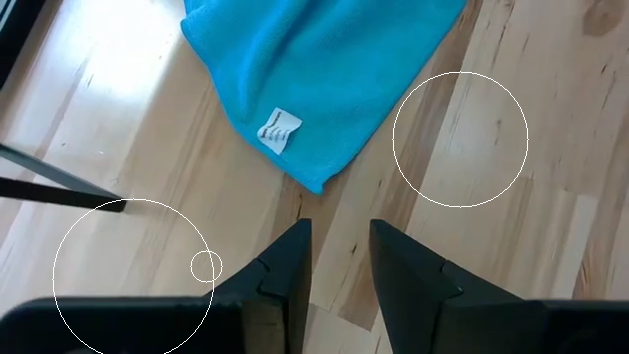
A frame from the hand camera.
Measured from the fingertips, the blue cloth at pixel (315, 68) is fifteen centimetres away.
